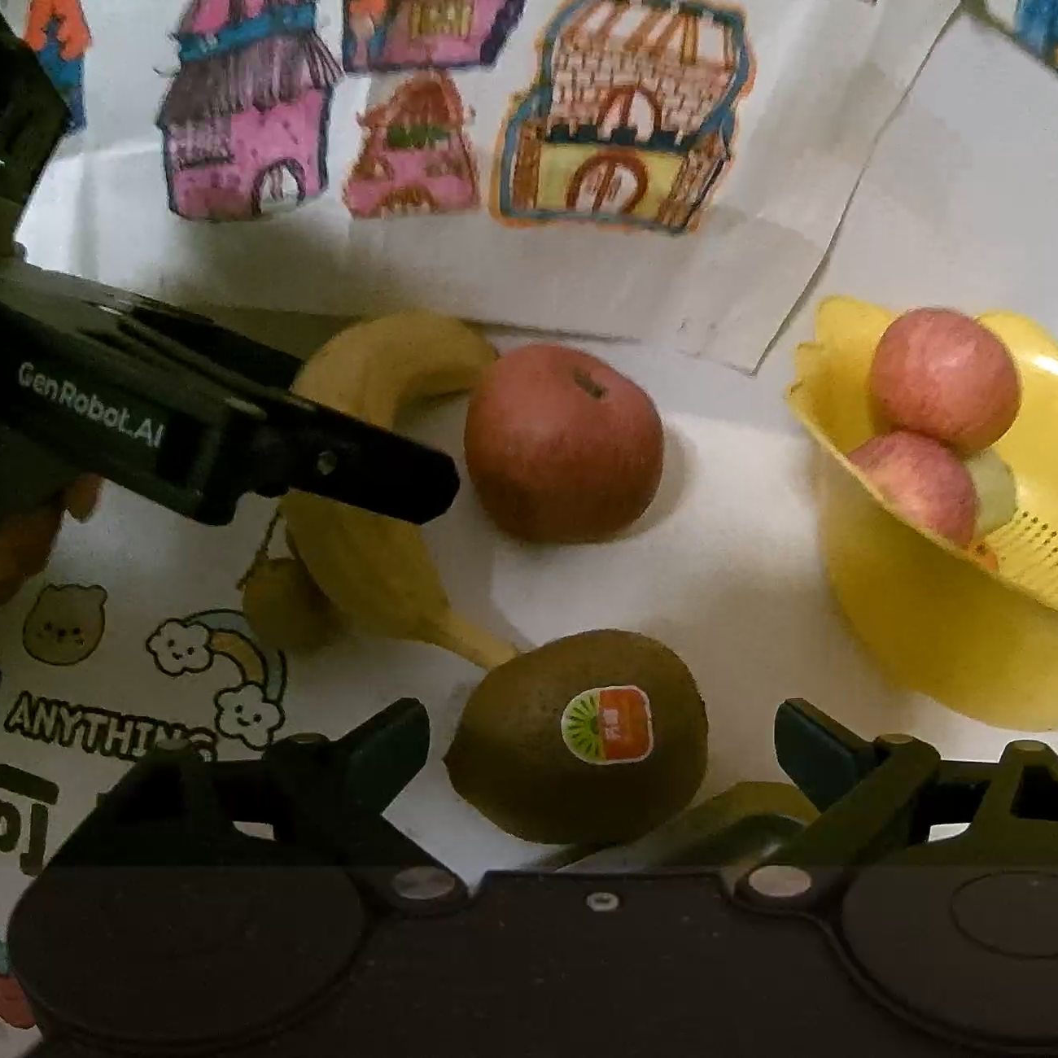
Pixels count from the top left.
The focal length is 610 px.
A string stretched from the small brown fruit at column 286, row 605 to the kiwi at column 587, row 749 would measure 0.096 meters.
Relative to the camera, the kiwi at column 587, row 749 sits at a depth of 0.135 meters.
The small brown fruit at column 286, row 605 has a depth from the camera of 0.160 meters.
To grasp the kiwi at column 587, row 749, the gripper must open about 0.064 meters.
